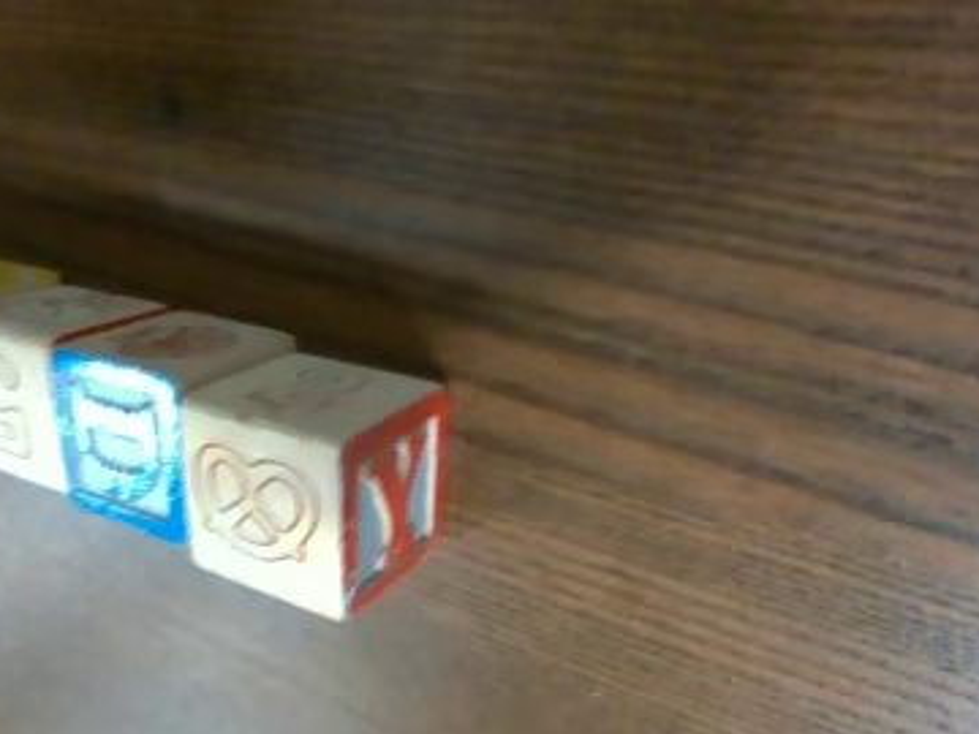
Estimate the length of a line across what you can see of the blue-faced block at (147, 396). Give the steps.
Real size ≈ 3.9 cm
Opposite edges: (86, 506), (194, 314)
Apparent size = √((194 − 86)² + (506 − 314)²) = 220 px
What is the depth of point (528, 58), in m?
0.12
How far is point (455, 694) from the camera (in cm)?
16.6
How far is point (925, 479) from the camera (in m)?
0.11
